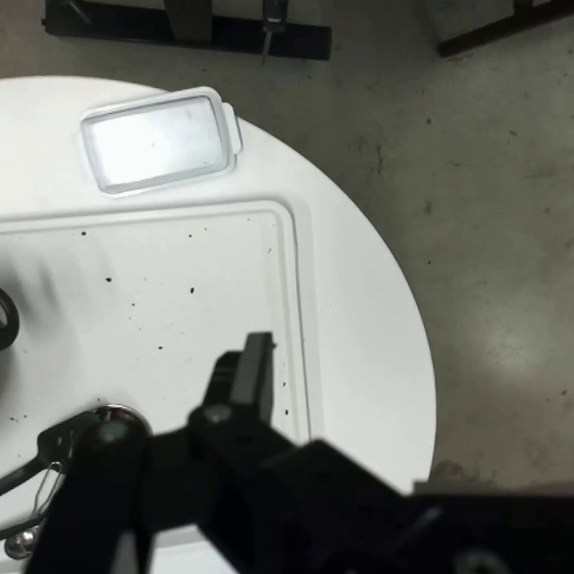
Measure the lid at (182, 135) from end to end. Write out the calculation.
Real span ≈ 16.7 cm
Edges: (86, 157), (236, 124)
Span in the image = √((236 - 86)² + (157 - 124)²) = 154 px
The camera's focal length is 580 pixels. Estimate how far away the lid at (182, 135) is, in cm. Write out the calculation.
Distance from the camera = focal length × real span / span in the image = 580 × 16.7 / 154 = 62.9 cm
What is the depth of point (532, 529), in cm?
8.9
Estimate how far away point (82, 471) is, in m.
0.10
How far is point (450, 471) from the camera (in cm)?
172.5
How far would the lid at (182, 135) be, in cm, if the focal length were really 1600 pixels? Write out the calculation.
Distance from the camera = focal length × real span / span in the image = 1600 × 16.7 / 154 = 173.5 cm
